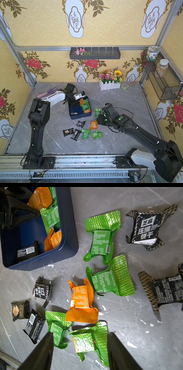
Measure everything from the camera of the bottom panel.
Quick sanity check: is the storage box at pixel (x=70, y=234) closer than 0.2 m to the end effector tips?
yes
